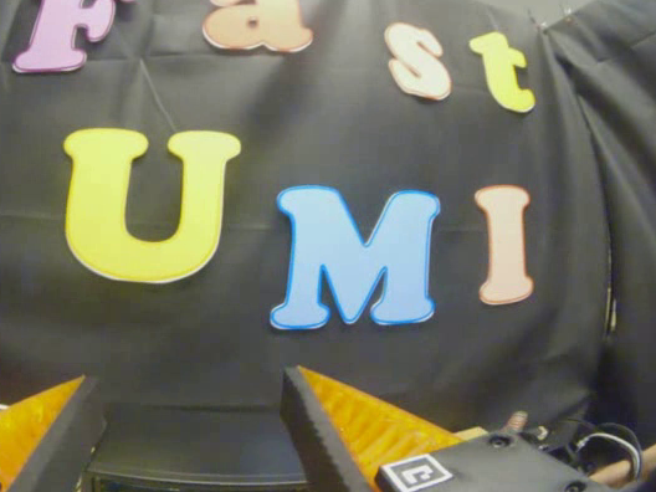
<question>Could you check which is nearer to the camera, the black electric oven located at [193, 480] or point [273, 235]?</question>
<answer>black electric oven located at [193, 480]</answer>
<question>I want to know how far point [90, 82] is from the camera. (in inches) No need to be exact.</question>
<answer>26</answer>
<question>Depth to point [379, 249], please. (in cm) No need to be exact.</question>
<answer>84</answer>
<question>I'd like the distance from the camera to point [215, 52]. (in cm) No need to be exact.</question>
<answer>76</answer>
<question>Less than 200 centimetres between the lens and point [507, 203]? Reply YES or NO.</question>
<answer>YES</answer>
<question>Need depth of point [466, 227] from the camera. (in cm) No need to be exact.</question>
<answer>92</answer>
